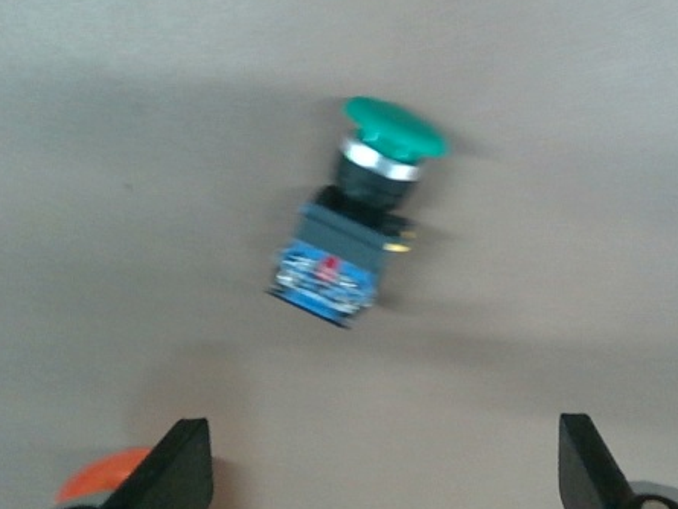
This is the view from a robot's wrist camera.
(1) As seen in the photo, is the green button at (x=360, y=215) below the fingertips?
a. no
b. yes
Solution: a
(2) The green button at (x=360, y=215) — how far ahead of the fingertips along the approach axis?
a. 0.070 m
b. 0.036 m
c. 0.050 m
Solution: c
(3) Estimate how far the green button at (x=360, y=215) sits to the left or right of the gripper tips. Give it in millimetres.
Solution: Left: 13 mm.
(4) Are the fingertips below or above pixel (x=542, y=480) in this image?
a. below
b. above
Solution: b
